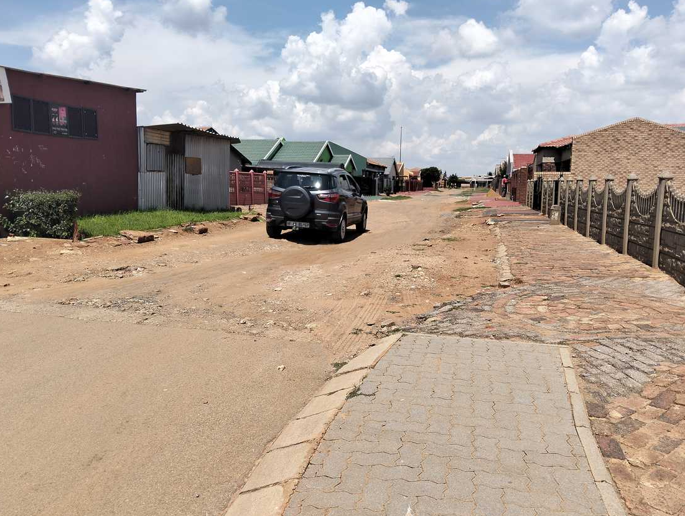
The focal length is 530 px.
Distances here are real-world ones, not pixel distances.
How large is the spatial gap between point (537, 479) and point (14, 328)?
19.1ft

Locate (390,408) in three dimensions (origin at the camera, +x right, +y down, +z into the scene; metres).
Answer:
(0.35, 1.09, 3.86)

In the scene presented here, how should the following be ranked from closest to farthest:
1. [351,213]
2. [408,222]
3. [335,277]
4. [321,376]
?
[321,376] → [335,277] → [351,213] → [408,222]

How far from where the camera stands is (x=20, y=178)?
1432cm

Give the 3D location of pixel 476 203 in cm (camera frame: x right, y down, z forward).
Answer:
(974, -392, 3873)

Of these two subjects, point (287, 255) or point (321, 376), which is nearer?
point (321, 376)

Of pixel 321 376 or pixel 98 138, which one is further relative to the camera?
pixel 98 138

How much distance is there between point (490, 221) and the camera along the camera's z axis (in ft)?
70.8

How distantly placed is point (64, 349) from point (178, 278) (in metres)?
3.78

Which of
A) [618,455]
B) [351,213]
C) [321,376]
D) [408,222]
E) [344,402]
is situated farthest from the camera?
[408,222]

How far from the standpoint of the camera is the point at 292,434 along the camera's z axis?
373cm

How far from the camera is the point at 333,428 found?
3.59m

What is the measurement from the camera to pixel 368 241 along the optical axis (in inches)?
589

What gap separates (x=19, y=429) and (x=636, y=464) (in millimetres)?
4054

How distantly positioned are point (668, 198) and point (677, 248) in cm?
109

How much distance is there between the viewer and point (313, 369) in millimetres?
5177

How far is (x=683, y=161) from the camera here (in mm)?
35407

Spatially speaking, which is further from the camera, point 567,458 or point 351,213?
point 351,213

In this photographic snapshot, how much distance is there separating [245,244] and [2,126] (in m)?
7.01

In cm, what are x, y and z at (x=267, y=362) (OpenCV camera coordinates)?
(-74, 103, 528)

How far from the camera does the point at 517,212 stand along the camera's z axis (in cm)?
2812

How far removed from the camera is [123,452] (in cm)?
353

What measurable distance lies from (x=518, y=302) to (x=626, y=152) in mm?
34835
